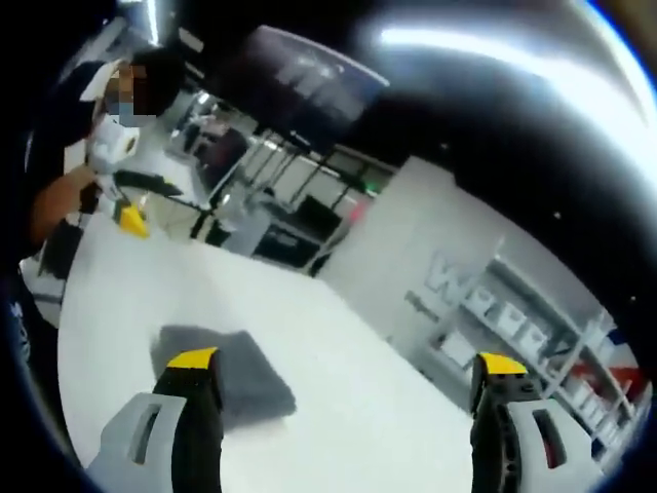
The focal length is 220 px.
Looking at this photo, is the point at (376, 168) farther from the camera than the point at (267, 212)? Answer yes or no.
yes

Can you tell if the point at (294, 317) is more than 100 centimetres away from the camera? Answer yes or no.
no

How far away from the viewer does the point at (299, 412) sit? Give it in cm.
roughly 33 centimetres

